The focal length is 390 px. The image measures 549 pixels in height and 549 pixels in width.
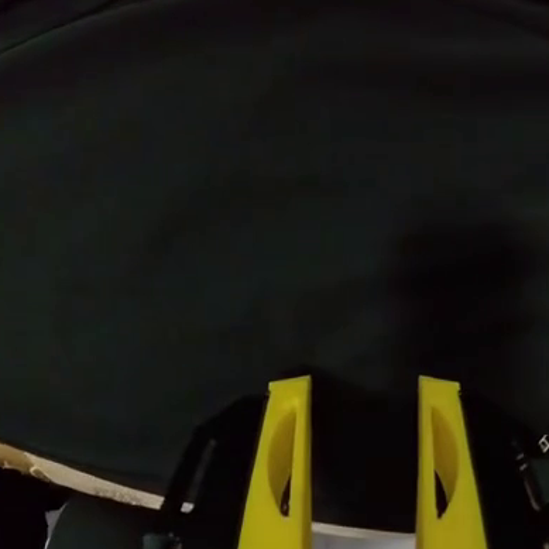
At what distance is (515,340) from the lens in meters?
0.190

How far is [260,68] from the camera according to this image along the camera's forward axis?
0.702 feet

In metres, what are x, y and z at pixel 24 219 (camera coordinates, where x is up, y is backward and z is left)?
(0.048, -0.253, 0.172)

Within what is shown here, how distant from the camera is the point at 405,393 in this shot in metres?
0.205

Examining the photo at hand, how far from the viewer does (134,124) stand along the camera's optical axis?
0.231 m

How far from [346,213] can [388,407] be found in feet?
0.362

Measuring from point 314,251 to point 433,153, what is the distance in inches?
3.27

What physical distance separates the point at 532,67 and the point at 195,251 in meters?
0.217

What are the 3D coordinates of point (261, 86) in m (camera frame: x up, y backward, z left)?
(0.104, -0.215, 0.010)

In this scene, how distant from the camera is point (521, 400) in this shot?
189 millimetres

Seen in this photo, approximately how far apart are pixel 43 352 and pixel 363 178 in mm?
235

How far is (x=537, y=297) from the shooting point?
18.7 cm

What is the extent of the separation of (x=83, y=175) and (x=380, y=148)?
176mm

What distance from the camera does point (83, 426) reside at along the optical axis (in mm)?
253

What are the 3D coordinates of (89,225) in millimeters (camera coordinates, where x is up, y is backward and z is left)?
(36, -241, 115)

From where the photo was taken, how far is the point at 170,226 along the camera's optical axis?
0.757 feet

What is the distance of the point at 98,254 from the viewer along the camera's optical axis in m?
0.241

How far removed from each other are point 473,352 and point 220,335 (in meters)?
0.144
